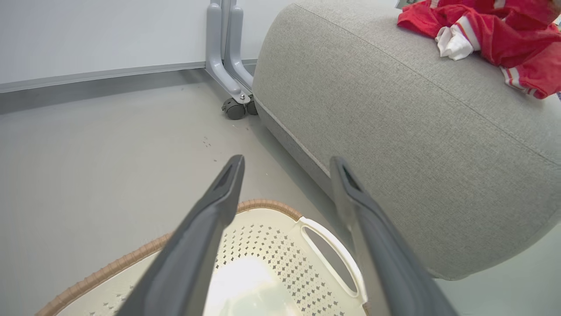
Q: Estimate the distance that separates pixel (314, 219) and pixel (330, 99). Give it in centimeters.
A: approx 25.9 centimeters
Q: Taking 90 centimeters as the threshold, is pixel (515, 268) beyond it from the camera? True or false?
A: false
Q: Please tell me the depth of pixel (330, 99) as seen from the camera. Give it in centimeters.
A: Maybe 35.1 centimeters.
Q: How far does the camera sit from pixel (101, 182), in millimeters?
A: It's 391 millimeters away.
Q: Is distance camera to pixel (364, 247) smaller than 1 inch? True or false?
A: false
